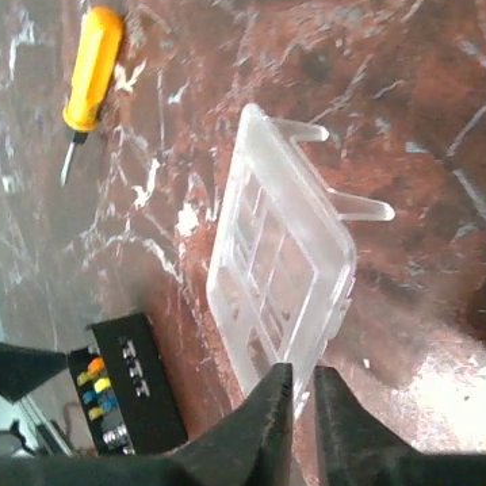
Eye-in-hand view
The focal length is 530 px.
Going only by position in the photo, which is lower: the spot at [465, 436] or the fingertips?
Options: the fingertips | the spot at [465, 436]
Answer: the spot at [465, 436]
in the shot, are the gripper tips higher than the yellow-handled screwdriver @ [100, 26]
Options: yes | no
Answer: no
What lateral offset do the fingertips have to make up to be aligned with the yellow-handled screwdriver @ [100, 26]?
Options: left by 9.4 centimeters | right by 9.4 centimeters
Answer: left by 9.4 centimeters
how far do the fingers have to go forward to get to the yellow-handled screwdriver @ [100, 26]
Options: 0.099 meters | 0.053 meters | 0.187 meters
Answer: 0.187 meters
